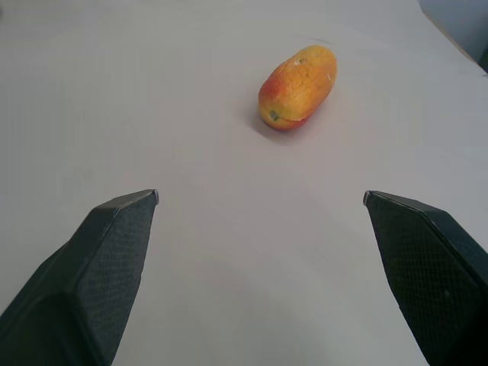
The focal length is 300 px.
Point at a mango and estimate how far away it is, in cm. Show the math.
Pixel: (300, 83)
Edge pixels: (276, 68), (319, 104)
Size in the image = √((319 - 276)² + (104 - 68)²) = 56 px
Actual size ≈ 4.6 cm
Distance = focal length · actual size / size in the image = 300 · 4.6 / 56 = 24.6 cm
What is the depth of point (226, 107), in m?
0.270
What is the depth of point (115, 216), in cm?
7.0
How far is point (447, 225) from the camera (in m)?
0.067
